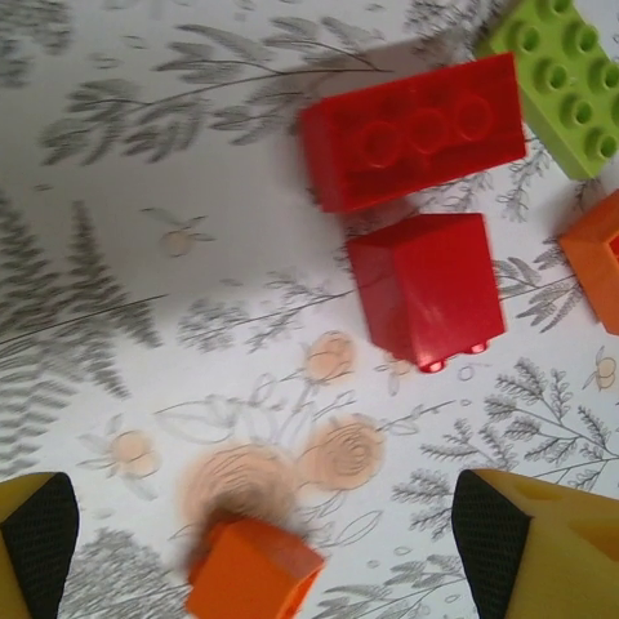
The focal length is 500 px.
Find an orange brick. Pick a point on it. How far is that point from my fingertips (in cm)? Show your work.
Where the fingertips would meet: at (264, 494), depth ≈ 9.4 cm
Orange brick: at (253, 574), depth ≈ 15.6 cm
Forward = object depth - fingertip depth = 15.6 - 9.4 = 6.2 cm
Right of the fingertips ≈ -0.2 cm
Down from the fingertips ≈ 4.8 cm
Distance = √(forward² + right² + down²) = √(6.2² + (-0.2)² + 4.8²) = 7.8 cm
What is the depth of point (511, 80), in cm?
14.9
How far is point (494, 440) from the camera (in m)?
0.200
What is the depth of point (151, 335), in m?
0.158
